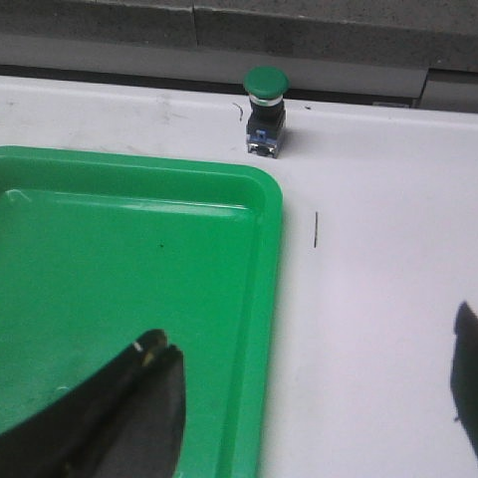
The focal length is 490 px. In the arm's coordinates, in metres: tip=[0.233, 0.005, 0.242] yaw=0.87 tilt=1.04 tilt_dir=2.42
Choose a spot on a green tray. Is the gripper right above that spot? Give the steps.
Green tray: at (109, 260)
Spot straight below the gripper: below the image
Error right in the image ~ -0.150 m
Error up in the image ~ 0.173 m
Image right, in the arm's axes = (cos(yaw), sin(yaw)) = (cos(0.87), sin(0.87)) = (0.645, 0.764)
Image up, in the arm's axes = (-sin(yaw), cos(yaw)) = (-0.764, 0.645)
Move = error right * image right + error up * image up = -0.150 * (0.645, 0.764) + 0.173 * (-0.764, 0.645) = (-0.229, -0.003) m
New position = tip + move = (0.233, 0.005) + (-0.229, -0.003) = (0.004, 0.002) m
Length of the move = sqrt((-0.229)**2 + (-0.003)**2) = 0.229 m
Lined up (within 0.02 m)? 0.229 >= 0.02, so no
